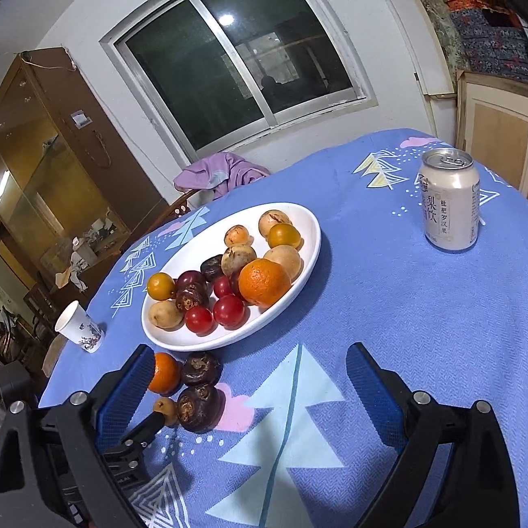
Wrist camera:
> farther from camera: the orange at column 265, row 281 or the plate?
the plate
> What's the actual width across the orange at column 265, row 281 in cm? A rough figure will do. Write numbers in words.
four centimetres
